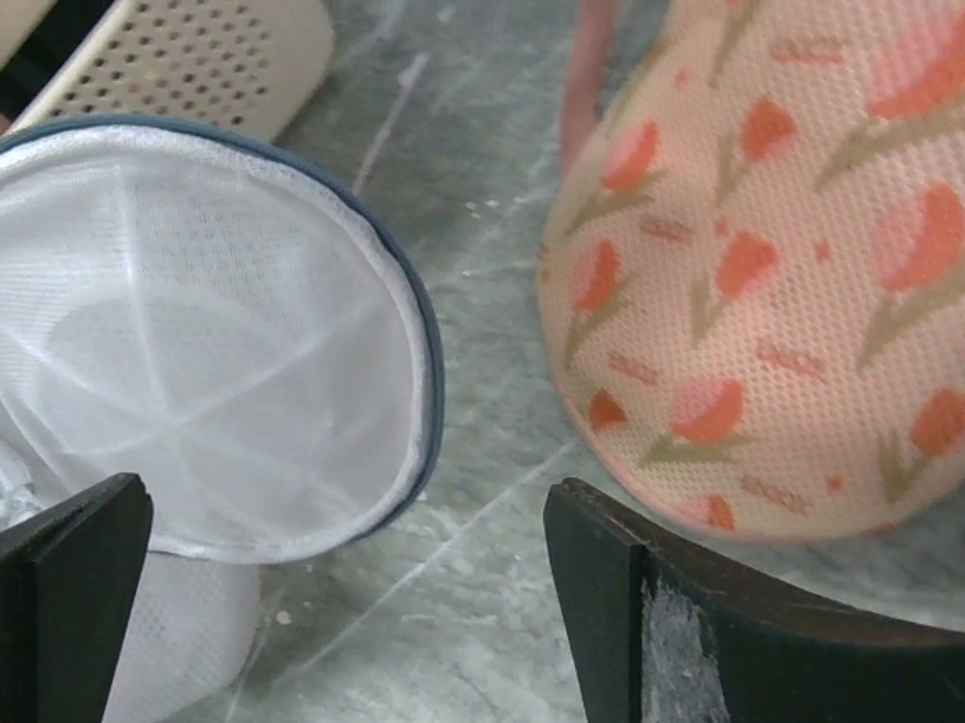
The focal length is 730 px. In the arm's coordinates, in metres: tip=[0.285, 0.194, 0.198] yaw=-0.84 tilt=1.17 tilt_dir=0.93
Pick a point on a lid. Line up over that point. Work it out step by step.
Lid: pixel (187, 387)
Spot straight below the gripper: (557, 542)
Gap right in the image ≈ -0.061 m
Gap up in the image ≈ 0.035 m
Image right, in the arm's axes = (cos(yaw), sin(yaw)) = (cos(-0.84), sin(-0.84)) = (0.667, -0.745)
Image up, in the arm's axes = (-sin(yaw), cos(yaw)) = (0.745, 0.667)
Move = gap right · image right + gap up · image up = -0.061 · (0.667, -0.745) + 0.035 · (0.745, 0.667) = (-0.015, 0.069) m
New position = tip + move = (0.285, 0.194) + (-0.015, 0.069) = (0.270, 0.263) m
Length of the move = √((-0.015)² + 0.069²) = 0.071 m
Already lined up (within 0.02 m)? 0.071 ≥ 0.02, so no
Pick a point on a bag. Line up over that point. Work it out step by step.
Bag: pixel (170, 622)
Spot straight below the gripper: (557, 542)
Gap right in the image ≈ -0.150 m
Gap up in the image ≈ -0.034 m
Image right, in the arm's axes = (cos(yaw), sin(yaw)) = (cos(-0.84), sin(-0.84)) = (0.667, -0.745)
Image up, in the arm's axes = (-sin(yaw), cos(yaw)) = (0.745, 0.667)
Move = gap right · image right + gap up · image up = -0.150 · (0.667, -0.745) + (-0.034) · (0.745, 0.667) = (-0.125, 0.089) m
New position = tip + move = (0.285, 0.194) + (-0.125, 0.089) = (0.160, 0.283) m
Length of the move = √((-0.125)² + 0.089²) = 0.153 m
Already lined up (within 0.02 m)? 0.153 ≥ 0.02, so no
